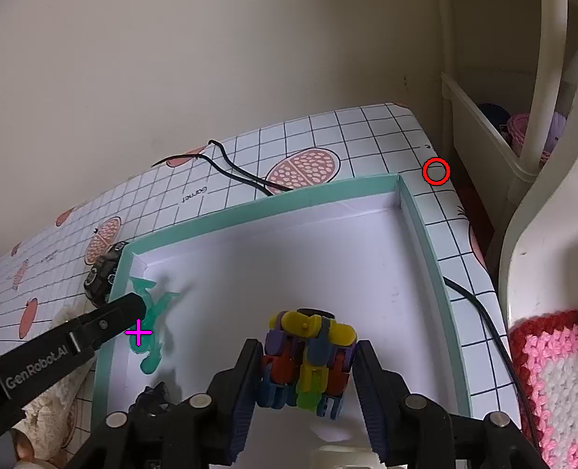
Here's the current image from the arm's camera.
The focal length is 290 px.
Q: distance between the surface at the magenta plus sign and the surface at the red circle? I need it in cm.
24.2 cm.
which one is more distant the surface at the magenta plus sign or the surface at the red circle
The surface at the red circle.
